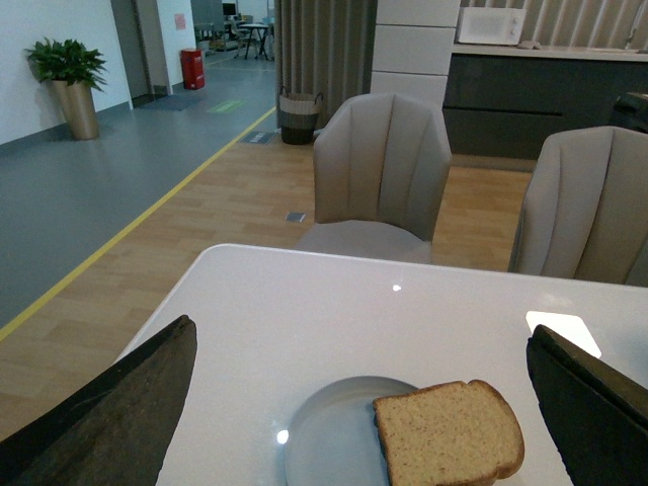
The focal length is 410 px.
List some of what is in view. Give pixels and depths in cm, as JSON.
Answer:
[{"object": "plate", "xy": [325, 440], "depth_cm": 44.9}]

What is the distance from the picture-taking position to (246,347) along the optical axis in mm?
584

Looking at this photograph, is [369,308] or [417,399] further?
[369,308]

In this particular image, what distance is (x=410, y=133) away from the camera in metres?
1.275

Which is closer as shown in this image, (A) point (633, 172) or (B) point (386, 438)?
(B) point (386, 438)

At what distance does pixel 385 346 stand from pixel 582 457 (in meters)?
0.520

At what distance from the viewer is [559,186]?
1117 millimetres

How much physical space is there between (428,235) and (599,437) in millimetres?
1359

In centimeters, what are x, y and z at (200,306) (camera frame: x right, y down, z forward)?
(-20.2, 9.5, 66.7)

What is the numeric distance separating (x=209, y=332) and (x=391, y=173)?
92.9 centimetres

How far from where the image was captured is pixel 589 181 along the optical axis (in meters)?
1.123

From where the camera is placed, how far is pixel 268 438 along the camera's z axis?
45.4 centimetres

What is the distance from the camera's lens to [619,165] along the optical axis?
3.618ft

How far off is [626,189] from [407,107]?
2.153ft

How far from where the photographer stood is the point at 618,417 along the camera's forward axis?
0.073m

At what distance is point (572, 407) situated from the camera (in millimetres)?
84

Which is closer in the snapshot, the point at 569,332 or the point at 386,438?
the point at 386,438

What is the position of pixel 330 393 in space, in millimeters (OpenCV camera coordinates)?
(9, 177, 494)
